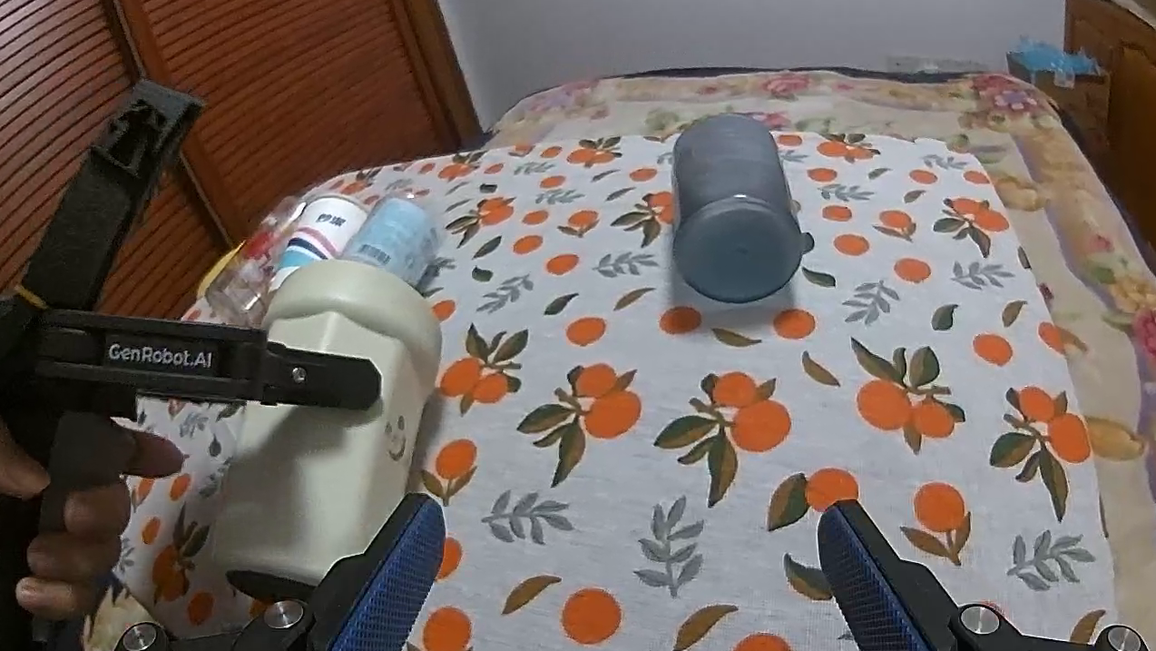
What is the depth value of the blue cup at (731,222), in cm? About 24.7 cm.
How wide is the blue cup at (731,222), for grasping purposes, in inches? About 2.3 in.
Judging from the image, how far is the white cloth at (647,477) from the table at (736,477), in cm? About 3.5 cm.
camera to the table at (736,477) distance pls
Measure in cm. About 21.1 cm.
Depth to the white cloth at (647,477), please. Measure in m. About 0.219 m.
